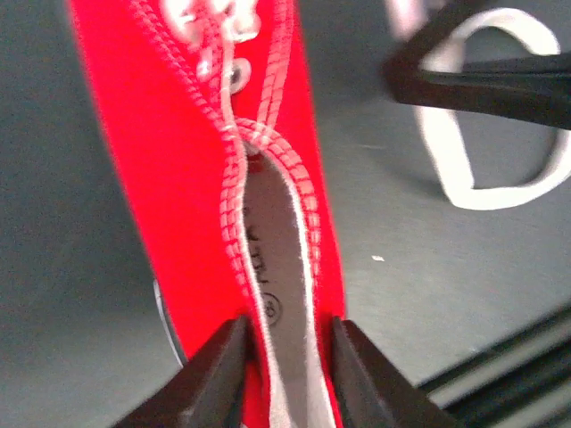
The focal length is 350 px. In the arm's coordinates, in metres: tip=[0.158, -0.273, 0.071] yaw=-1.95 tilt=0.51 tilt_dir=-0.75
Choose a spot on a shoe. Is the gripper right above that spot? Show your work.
Shoe: pixel (199, 84)
Going straight down, the gripper lands at: (288, 337)
Error right in the image ≈ -0.026 m
Error up in the image ≈ 0.073 m
Image right, in the arm's axes = (cos(yaw), sin(yaw)) = (cos(-1.95), sin(-1.95)) = (-0.370, -0.929)
Image up, in the arm's axes = (-sin(yaw), cos(yaw)) = (0.929, -0.370)
Move = error right · image right + error up · image up = -0.026 · (-0.370, -0.929) + 0.073 · (0.929, -0.370) = (0.077, -0.003) m
New position = tip + move = (0.158, -0.273) + (0.077, -0.003) = (0.235, -0.276) m
Length of the move = √(0.077² + (-0.003)²) = 0.077 m
Lined up (within 0.02 m)? 0.077 ≥ 0.02, so no
